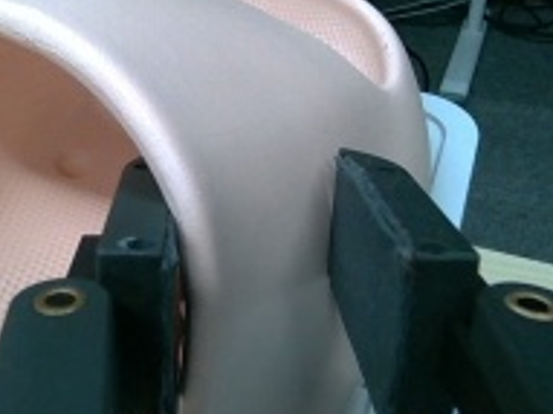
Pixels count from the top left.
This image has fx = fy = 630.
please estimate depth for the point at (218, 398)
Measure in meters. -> The point at (218, 398) sits about 0.085 meters away.
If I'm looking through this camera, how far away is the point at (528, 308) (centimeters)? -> Maybe 7.5 centimeters.
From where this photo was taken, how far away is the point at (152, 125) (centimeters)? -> Its depth is about 8.0 centimeters.
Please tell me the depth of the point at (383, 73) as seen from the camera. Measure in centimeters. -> It's about 16.9 centimeters away.
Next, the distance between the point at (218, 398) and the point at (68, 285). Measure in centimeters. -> I'd say 2.7 centimeters.
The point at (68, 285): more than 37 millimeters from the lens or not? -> Yes.
